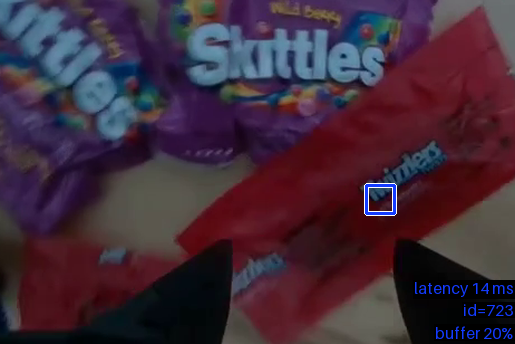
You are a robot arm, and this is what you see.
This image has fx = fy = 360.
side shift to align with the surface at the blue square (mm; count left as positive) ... -22
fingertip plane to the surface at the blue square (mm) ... 6
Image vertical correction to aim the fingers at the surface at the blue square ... up
